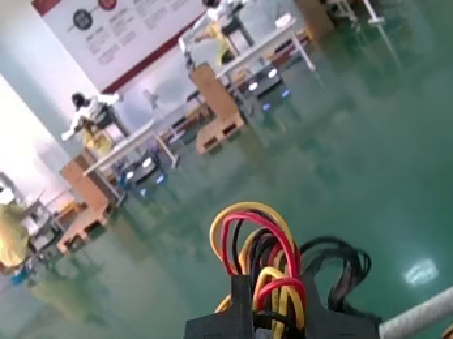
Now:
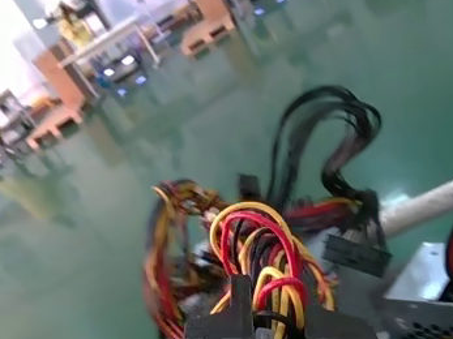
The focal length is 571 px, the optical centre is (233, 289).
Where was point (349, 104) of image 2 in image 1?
[342, 250]
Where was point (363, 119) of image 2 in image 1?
[355, 262]
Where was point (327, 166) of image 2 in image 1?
[332, 295]
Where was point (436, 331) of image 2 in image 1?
out of view
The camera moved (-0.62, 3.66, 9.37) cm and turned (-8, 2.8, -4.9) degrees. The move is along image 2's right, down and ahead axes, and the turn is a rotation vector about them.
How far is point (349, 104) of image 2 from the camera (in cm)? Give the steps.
Match in image 1: (342, 250)
Lens distortion: small
Corrected for the turn = (342, 250) rotated by (8, -2.8, 4.9) degrees = (321, 178)
Shift in y = 178 - 104 = 74 px
Pixels from centre = 178 - 289 = -111 px
Depth = (focal length * move down - pixels from centre * move ahead) / shift = (571 * 3.66 - (-111) * 9.37) / 74 = (2089.86 - (-1040.07)) / 74 = 3129.93 / 74 = 42.3 cm
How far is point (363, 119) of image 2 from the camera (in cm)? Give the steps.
Match in image 1: (355, 262)
Lens distortion: small
Corrected for the turn = (355, 262) rotated by (8, -2.8, 4.9) degrees = (333, 191)
Shift in y = 191 - 119 = 72 px
Pixels from centre = 191 - 289 = -98 px
Depth = (focal length * move down - pixels from centre * move ahead) / shift = (571 * 3.66 - (-98) * 9.37) / 72 = (2089.86 - (-918.26)) / 72 = 3008.12 / 72 = 41.8 cm
